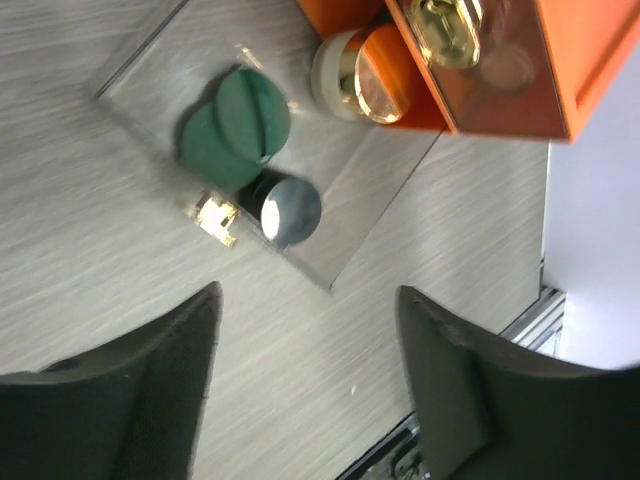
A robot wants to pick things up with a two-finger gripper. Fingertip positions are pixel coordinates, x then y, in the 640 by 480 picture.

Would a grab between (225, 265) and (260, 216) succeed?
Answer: No

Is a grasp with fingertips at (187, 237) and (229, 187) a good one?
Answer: Yes

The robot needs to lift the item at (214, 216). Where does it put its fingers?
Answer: [[180, 235], [226, 181]]

